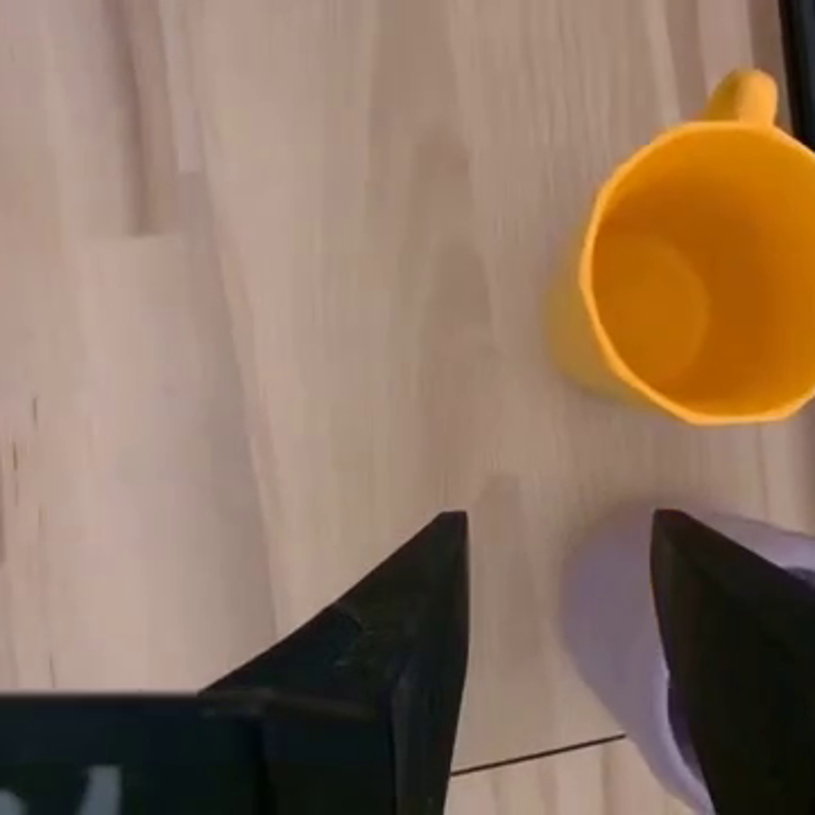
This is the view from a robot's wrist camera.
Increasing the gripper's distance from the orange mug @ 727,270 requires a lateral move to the left.
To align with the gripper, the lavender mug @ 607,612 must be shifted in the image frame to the left.
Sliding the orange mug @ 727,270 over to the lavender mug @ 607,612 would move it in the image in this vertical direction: down.
